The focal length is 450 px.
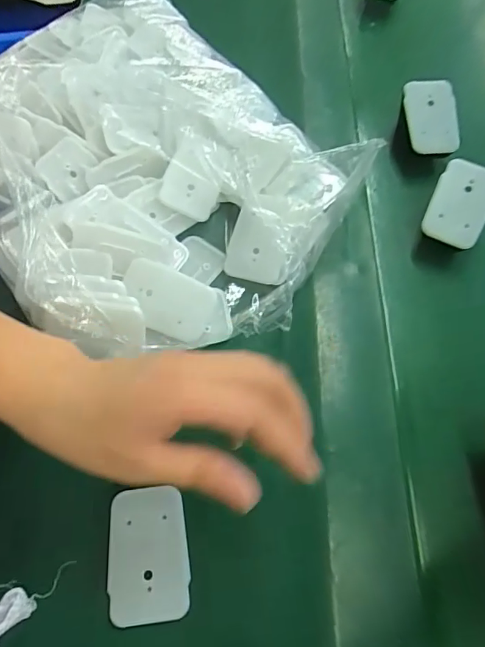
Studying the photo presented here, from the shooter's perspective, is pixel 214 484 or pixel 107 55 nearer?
pixel 214 484

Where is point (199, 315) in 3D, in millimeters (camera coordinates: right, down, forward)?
(-31, -5, 324)

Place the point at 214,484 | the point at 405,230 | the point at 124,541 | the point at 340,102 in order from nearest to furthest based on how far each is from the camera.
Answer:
the point at 214,484 < the point at 124,541 < the point at 405,230 < the point at 340,102

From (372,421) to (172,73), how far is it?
1.051ft

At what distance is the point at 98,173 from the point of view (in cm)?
35.3

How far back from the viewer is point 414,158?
38.4 cm

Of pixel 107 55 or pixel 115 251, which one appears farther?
pixel 107 55

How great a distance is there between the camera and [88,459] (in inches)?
8.14

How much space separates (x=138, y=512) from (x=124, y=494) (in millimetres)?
13

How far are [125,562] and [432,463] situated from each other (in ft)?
0.681

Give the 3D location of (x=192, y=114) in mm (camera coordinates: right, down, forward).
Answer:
(-40, -167, 361)

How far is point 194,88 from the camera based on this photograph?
0.376 m

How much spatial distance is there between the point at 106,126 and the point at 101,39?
100 mm

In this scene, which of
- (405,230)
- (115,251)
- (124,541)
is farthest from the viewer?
(405,230)

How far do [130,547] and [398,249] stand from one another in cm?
28.7

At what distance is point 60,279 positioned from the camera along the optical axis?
0.289m

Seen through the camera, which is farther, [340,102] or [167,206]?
[340,102]

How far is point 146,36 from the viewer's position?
1.269 ft

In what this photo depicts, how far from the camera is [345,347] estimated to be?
319 millimetres

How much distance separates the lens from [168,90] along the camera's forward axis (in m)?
0.373

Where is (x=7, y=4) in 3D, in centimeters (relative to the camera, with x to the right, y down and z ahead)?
(-40.1, -54.3, 77.1)

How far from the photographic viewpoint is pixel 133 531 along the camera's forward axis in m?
0.266

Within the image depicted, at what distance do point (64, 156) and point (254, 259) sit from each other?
0.166 meters
